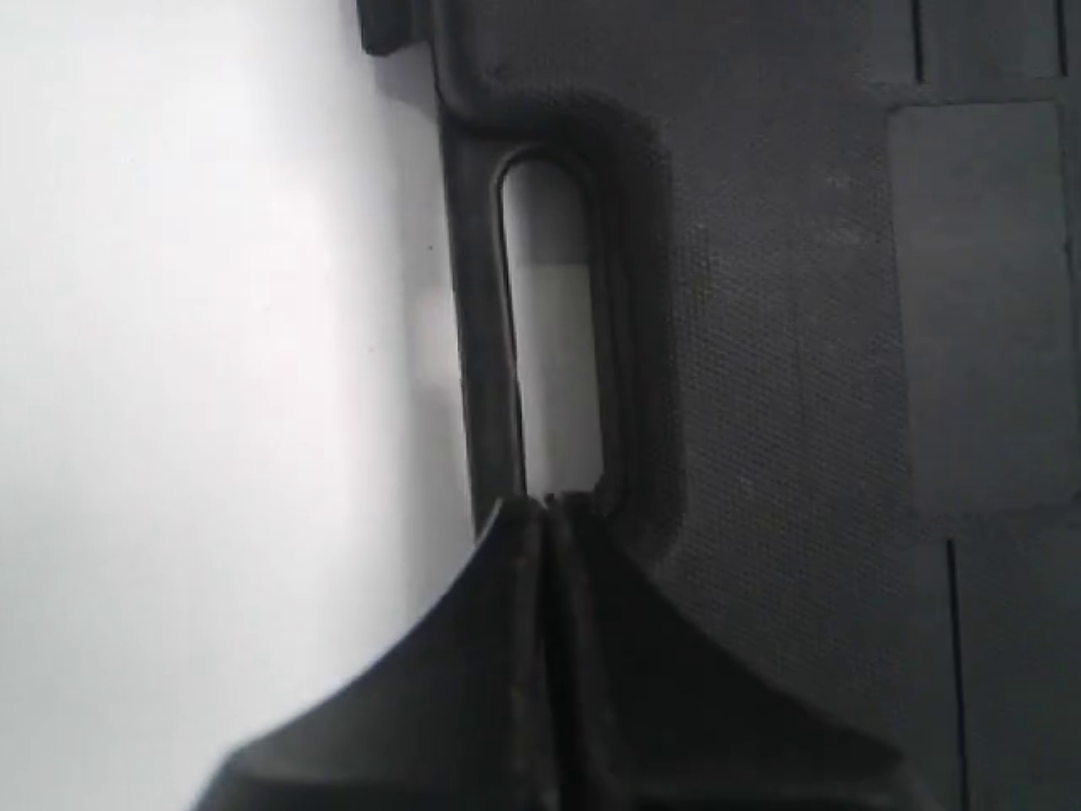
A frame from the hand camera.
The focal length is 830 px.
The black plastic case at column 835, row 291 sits 19 centimeters from the camera.
